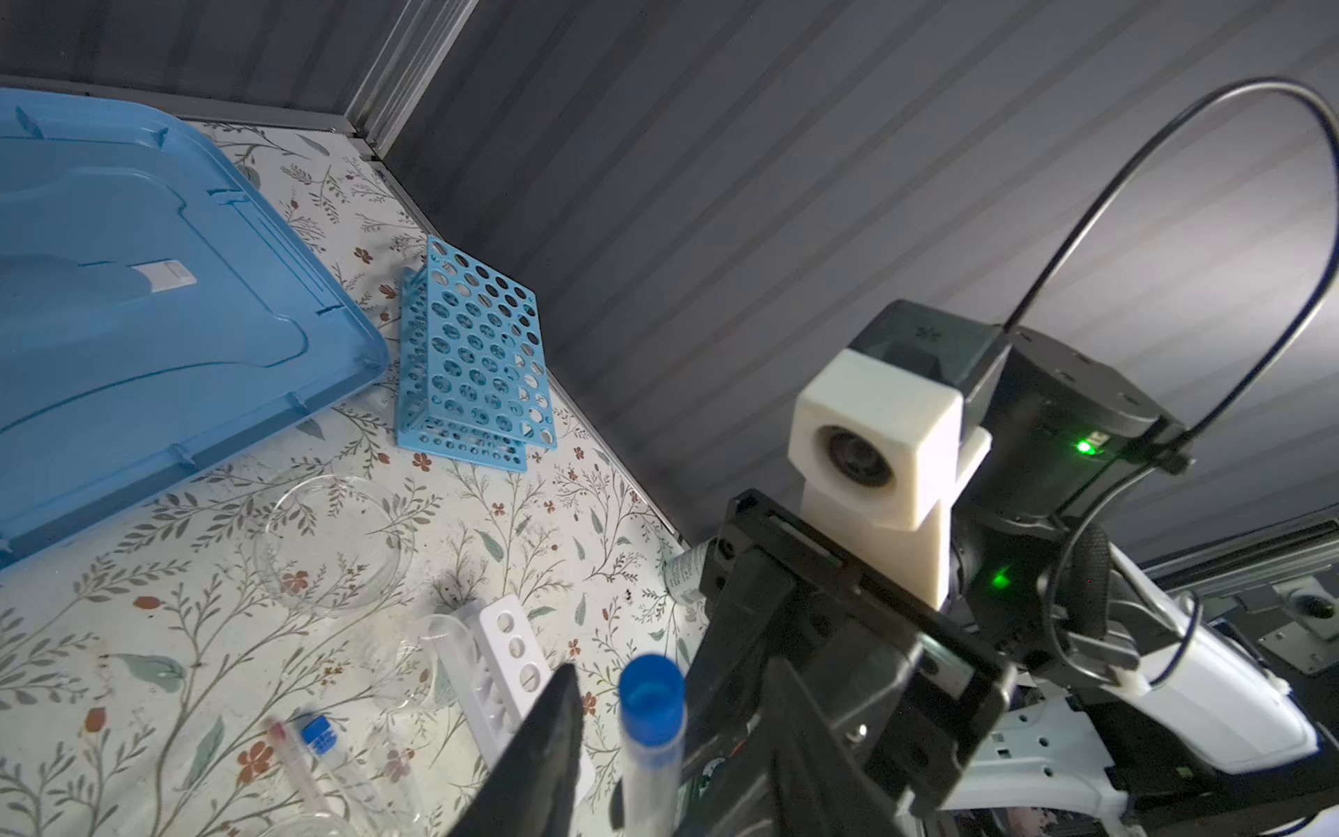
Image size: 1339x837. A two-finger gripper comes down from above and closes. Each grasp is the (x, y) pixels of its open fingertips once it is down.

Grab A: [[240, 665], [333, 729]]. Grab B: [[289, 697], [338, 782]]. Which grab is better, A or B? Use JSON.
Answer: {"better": "B", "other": "finger_hits_object"}

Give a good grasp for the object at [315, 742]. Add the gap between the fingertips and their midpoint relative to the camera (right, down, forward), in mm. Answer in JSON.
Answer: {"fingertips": [[296, 778], [332, 702]], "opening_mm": 36, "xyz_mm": [-206, 173, 271]}

